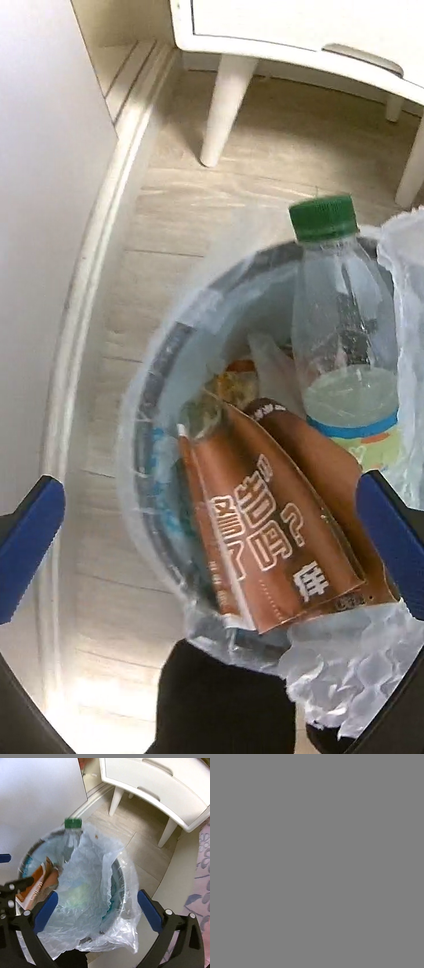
Compute the depth of pixel [156, 896] in camera coordinates.
Roughly 0.412 meters.
Let me know the depth of pixel [98, 948].
Roughly 0.141 meters.
Estimate the depth separation of pixel [76, 791] relative to pixel [113, 901].
Roughly 0.183 meters.
What's the camera's distance to pixel [40, 850]?
Roughly 0.200 meters.
Depth to pixel [87, 886], please.
Roughly 0.180 meters.
Compute the depth of pixel [173, 885] in camera coordinates.
Roughly 0.305 meters.
Taking depth into account, what's the distance between pixel [76, 791] and pixel [98, 948]?
Roughly 0.560 meters.
